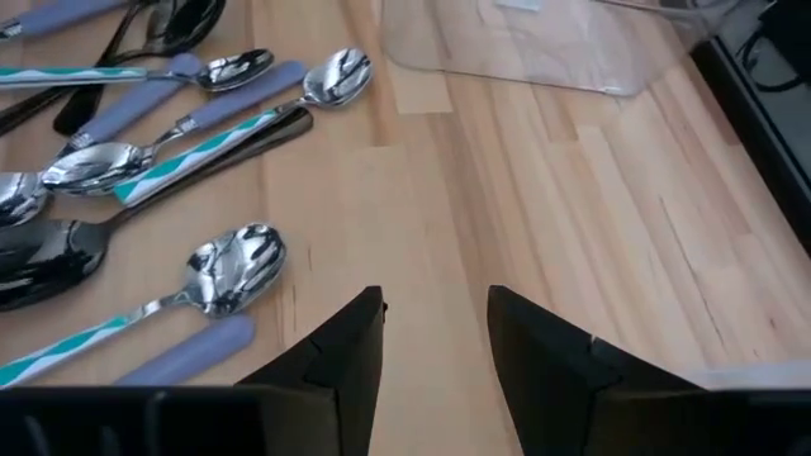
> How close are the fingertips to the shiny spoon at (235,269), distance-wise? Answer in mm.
141 mm
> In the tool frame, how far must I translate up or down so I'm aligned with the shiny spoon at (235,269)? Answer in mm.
down 38 mm
